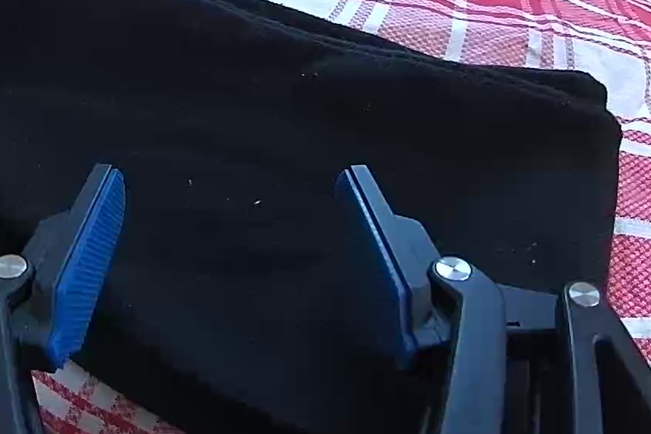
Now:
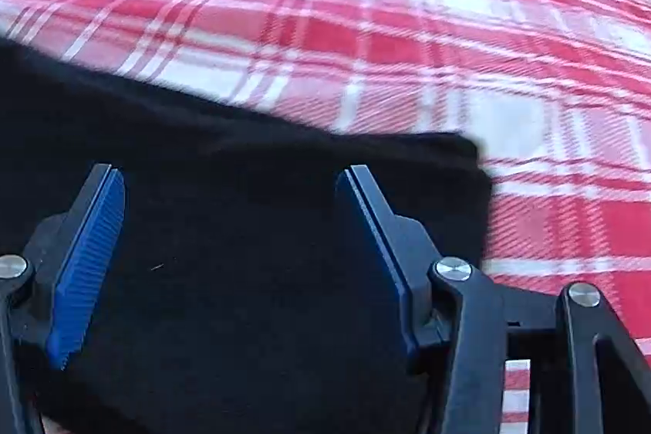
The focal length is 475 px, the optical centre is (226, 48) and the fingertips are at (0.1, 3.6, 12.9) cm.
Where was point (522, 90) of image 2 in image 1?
[623, 48]
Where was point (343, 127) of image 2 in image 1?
[455, 60]
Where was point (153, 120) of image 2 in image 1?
[247, 35]
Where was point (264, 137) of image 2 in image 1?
[374, 59]
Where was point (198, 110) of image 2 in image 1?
[298, 26]
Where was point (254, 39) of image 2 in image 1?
out of view
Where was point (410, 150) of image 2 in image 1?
[538, 88]
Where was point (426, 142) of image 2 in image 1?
[555, 80]
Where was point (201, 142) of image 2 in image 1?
[303, 60]
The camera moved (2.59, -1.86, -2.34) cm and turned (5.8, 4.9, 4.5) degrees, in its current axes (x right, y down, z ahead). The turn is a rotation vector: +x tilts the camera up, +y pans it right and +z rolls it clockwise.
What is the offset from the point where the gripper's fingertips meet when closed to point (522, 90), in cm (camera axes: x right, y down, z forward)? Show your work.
Same point in image 1: (623, 48)
Lens distortion: too large to triangulate
Estimated depth ≈ 21.3 cm
Right of the camera ≈ 15.5 cm
Down from the camera ≈ 2.2 cm
Offset = (right, down, depth) - fingertips = (15.5, 2.2, 21.3) - (0.1, 3.6, 12.9) = (15.4, -1.4, 8.4) cm
Would the fingertips close on that exact spot? no
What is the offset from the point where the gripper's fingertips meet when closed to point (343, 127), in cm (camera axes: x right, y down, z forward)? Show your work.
Same point in image 1: (455, 60)
Lens distortion: too large to triangulate
Estimated depth ≈ 21.4 cm
Right of the camera ≈ 5.4 cm
Down from the camera ≈ 3.7 cm
Offset = (right, down, depth) - fingertips = (5.4, 3.7, 21.4) - (0.1, 3.6, 12.9) = (5.3, 0.1, 8.5) cm
Would the fingertips close on that exact spot? no
